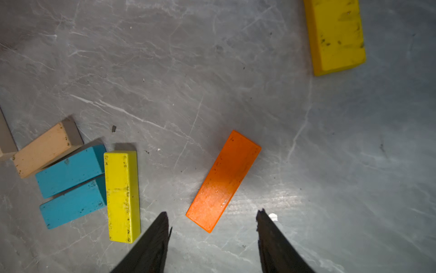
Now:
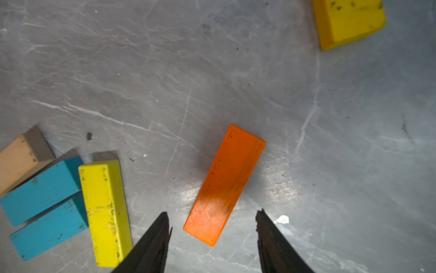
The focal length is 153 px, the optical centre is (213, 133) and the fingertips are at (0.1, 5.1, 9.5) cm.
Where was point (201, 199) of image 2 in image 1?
[203, 191]
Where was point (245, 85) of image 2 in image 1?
[248, 98]
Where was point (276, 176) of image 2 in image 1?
[269, 178]
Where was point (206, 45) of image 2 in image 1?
[218, 62]
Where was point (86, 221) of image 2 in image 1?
[105, 199]
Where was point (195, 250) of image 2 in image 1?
[194, 236]
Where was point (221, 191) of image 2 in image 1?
[221, 185]
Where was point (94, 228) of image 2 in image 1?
[110, 206]
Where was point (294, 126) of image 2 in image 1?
[287, 137]
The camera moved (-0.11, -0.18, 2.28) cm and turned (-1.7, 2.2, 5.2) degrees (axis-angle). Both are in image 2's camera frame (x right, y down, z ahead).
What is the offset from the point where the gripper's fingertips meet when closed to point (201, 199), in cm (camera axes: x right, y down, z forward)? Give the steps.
Match in image 1: (203, 191)
Lens distortion: small
With the camera's turn undone = (203, 191) rotated by (1.7, -2.2, -5.2) degrees = (202, 187)
Parallax in y = 187 − 199 = -12 px
Pixels from centre = 187 − 133 = 54 px
Depth = (focal length × move down − pixels from centre × move ahead) / parallax = (153 × (-0.18) − 54 × 2.28) / (-12) = (-27.54 − 123.12) / (-12) = -150.66 / (-12) = 12.6 cm
Right of the camera ≈ -0.9 cm
Down from the camera ≈ 5.0 cm
Offset = (right, down, depth) − fingertips = (-0.9, 5.0, 12.6) − (0.1, 5.1, 9.5) = (-1.0, -0.1, 3.1) cm
If I closed now, would that point be between the fingertips? no
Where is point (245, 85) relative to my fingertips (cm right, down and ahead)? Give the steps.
Match in image 1: (248, 98)
Lens distortion: small
With the camera's turn undone = (248, 98) rotated by (1.7, -2.2, -5.2) degrees = (239, 91)
Parallax in x = 239 − 245 = -6 px, too small to triangulate
Estimated depth ≈ 11.9 cm
Right of the camera ≈ 2.5 cm
Down from the camera ≈ -3.5 cm
Offset = (right, down, depth) − fingertips = (2.5, -3.5, 11.9) − (0.1, 5.1, 9.5) = (2.4, -8.6, 2.4) cm
If I closed now, would that point be between the fingertips? no
